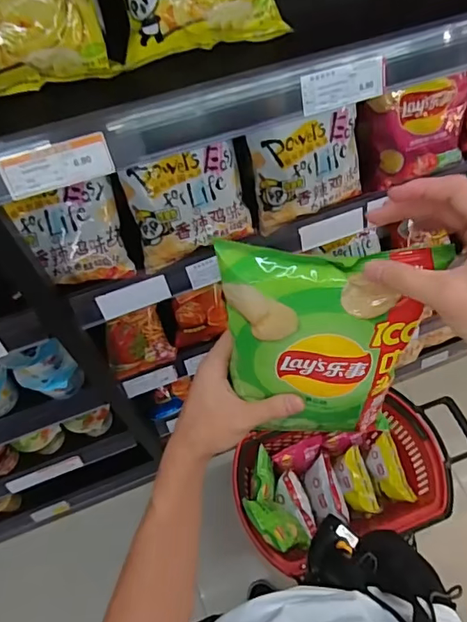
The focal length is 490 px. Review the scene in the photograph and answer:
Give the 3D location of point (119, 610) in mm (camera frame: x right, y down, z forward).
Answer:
(-94, 247, 413)

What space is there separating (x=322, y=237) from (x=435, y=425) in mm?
678

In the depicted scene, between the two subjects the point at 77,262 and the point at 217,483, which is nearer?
the point at 77,262

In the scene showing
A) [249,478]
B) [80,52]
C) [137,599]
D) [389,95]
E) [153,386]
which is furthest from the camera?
[249,478]

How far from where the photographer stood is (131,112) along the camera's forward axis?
1.962ft

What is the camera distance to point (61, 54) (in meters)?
0.46

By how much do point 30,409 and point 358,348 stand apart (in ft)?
2.25

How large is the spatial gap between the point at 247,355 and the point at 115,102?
1.197ft

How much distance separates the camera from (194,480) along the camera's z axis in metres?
0.43

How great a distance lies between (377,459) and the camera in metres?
1.22

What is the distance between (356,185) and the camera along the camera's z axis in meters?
0.67

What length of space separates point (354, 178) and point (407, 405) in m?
0.67

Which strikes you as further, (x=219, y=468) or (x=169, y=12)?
(x=219, y=468)

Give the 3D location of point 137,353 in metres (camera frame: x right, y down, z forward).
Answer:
(-0.165, 0.074, 0.858)

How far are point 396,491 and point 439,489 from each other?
0.413ft

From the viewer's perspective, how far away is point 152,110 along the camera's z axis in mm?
610

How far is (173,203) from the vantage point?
1.977 feet

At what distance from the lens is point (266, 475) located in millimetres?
1130

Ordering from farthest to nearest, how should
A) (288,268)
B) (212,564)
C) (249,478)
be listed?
(212,564) → (249,478) → (288,268)

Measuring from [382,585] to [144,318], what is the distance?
52.0 cm

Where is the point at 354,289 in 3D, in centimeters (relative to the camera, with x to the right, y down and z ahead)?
(8.8, -1.6, 35.4)

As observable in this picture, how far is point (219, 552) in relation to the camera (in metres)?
1.55
